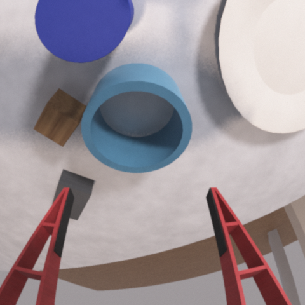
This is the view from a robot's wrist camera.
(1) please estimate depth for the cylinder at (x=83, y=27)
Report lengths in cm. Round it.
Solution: 8 centimetres
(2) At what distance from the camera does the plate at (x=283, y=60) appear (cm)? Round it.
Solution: 16 centimetres
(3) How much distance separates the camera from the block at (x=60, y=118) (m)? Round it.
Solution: 0.16 metres
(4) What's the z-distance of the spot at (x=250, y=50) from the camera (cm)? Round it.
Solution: 16 centimetres
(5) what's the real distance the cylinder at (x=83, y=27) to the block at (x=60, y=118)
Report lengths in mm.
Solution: 97 millimetres
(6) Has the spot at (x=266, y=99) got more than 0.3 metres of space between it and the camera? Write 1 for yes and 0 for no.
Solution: 0
